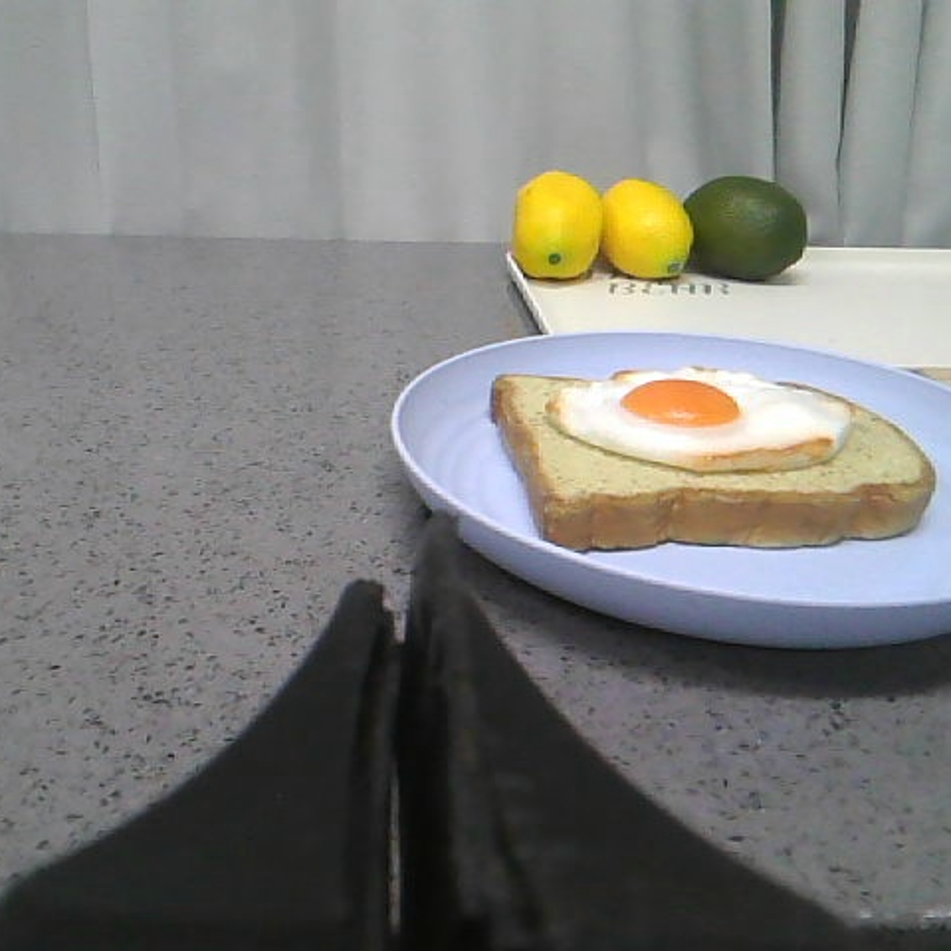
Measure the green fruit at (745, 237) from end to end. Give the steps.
Real size ≈ 6.7 cm
Opposite edges: (745, 177), (745, 278)
Size in the image = 278 − 177 = 101 px
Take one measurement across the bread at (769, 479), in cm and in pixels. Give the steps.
Real size ≈ 13.7 cm
Opposite edges: (512, 459), (933, 493)
Size in the image = √((933 − 512)² + (493 − 459)²) = 422 px
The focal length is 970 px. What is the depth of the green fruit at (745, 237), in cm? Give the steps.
Distance from the camera = focal length × real size ÷ size in the image = 970 × 6.7 ÷ 101 = 64.3 cm
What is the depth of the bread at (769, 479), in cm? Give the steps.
Distance from the camera = focal length × real size ÷ size in the image = 970 × 13.7 ÷ 422 = 31.5 cm
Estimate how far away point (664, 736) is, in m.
0.24
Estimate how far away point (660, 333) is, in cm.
44.1
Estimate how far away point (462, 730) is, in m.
0.08
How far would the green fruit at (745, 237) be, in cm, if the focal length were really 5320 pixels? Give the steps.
Distance from the camera = focal length × real size ÷ size in the image = 5320 × 6.7 ÷ 101 = 352.9 cm
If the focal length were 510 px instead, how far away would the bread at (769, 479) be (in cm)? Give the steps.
Distance from the camera = focal length × real size ÷ size in the image = 510 × 13.7 ÷ 422 = 16.6 cm
